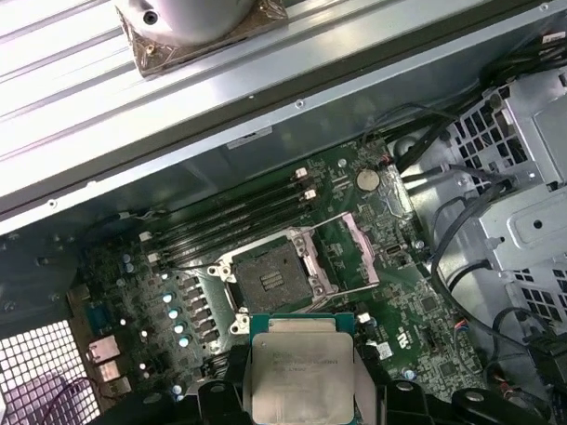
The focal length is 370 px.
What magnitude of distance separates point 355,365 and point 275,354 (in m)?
0.033

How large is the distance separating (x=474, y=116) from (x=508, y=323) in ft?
0.628

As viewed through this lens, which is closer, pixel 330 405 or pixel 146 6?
pixel 330 405

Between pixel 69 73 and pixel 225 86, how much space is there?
0.541 feet

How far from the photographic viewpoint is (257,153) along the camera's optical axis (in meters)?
0.273

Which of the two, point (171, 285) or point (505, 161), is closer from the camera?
point (505, 161)

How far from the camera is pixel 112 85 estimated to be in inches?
14.87

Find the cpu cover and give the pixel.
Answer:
(363, 255)

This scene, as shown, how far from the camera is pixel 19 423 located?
213 mm

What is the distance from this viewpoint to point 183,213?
0.336 m

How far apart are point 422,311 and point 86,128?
1.214 feet

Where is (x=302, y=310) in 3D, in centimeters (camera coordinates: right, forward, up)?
(1.7, 32.2, -8.6)

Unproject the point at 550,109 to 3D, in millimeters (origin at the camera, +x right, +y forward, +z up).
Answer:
(186, 257, 72)

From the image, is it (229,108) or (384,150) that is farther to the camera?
(384,150)

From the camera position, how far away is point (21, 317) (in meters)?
0.244

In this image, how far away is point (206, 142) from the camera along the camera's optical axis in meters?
0.190

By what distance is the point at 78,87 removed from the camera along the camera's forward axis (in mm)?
378

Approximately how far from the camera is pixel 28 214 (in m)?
0.188
